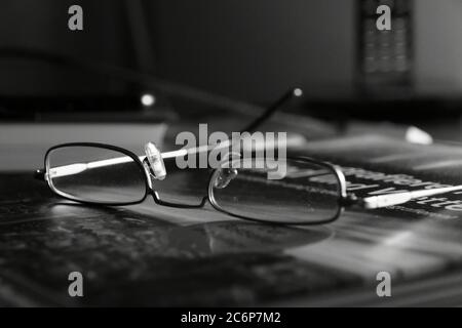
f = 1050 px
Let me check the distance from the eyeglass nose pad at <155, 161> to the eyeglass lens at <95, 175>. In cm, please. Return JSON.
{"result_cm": 3.0}
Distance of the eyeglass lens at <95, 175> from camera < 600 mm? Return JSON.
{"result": true}
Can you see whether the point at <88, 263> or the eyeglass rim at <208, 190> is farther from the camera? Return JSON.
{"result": "eyeglass rim at <208, 190>"}
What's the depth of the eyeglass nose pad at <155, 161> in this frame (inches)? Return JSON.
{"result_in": 17.3}
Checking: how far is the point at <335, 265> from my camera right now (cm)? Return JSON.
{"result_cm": 32.7}
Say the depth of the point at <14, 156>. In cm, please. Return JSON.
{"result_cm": 53.7}
